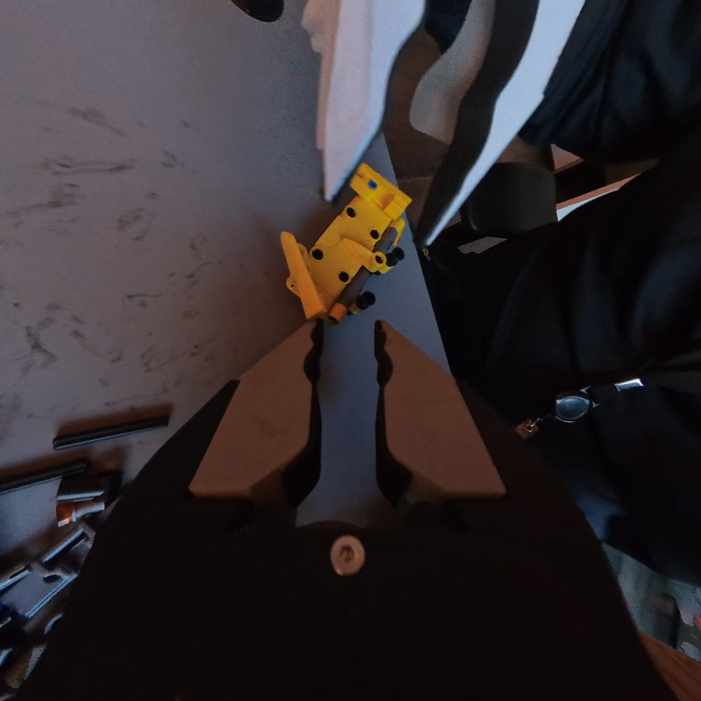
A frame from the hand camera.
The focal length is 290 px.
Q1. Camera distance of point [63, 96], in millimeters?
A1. 100 mm.

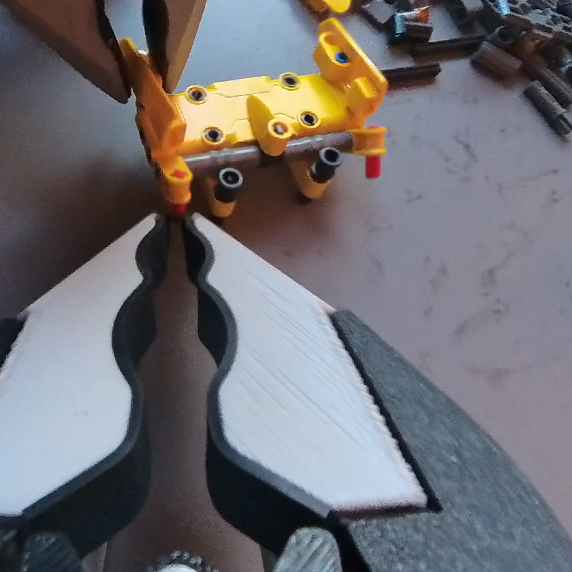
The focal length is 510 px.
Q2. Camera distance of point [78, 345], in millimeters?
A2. 84 mm.

